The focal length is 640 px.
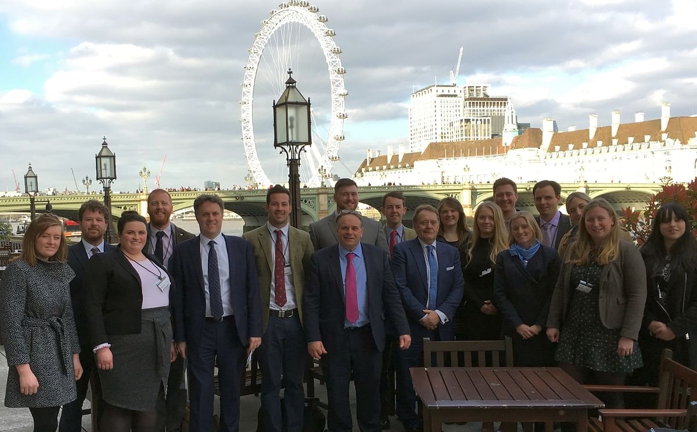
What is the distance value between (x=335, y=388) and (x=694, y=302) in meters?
2.50

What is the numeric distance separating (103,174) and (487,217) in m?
12.8

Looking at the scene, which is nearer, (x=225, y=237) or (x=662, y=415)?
(x=662, y=415)

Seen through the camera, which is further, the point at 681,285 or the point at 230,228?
the point at 230,228

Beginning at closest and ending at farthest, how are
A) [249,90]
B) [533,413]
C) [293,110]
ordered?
[533,413], [293,110], [249,90]

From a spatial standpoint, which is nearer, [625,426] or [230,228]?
[625,426]

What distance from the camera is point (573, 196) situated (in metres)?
5.85

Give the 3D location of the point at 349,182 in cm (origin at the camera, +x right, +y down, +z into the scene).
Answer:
(1, -29, 557)

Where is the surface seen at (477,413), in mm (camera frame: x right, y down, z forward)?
(658, 1002, 3264)

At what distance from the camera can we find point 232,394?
14.8 feet

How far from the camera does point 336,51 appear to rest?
41.9 m

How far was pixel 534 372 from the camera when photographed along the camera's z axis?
3.88m

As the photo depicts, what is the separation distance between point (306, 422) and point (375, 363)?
2.37 feet

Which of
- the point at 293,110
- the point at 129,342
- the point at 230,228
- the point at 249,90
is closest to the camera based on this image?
the point at 129,342

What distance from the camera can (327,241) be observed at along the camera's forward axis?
5277 mm

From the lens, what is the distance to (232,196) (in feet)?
143

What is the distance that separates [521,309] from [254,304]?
6.45 ft

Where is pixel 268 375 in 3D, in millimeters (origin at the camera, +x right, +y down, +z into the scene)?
(-570, 1141, 4578)

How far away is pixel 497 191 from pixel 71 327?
3950 mm

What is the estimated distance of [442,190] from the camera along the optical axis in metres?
55.7

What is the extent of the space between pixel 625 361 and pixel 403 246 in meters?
1.79

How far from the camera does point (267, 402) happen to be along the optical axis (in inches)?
179

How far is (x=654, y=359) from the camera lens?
4.51m
